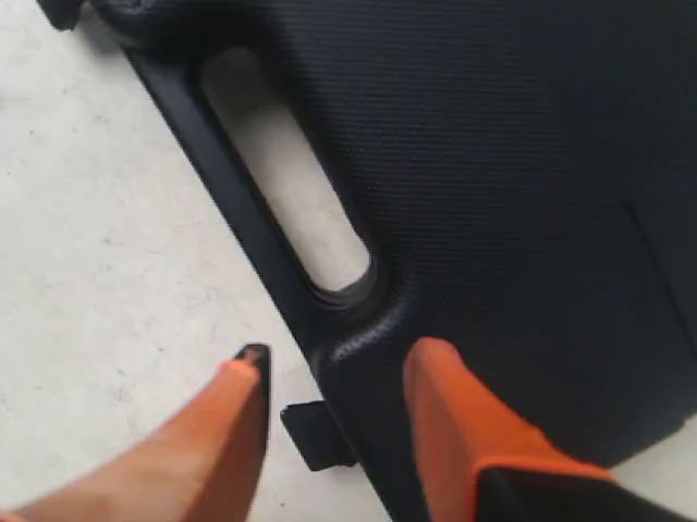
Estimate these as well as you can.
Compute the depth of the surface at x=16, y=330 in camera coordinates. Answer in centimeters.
20.6 centimeters.
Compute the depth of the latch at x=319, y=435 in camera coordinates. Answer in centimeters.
19.9 centimeters.
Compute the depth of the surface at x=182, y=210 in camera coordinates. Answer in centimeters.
20.2 centimeters.
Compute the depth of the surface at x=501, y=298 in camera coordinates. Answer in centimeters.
16.7 centimeters.
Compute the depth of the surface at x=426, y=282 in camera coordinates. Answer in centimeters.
16.5 centimeters.
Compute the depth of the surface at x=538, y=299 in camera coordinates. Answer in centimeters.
16.8 centimeters.
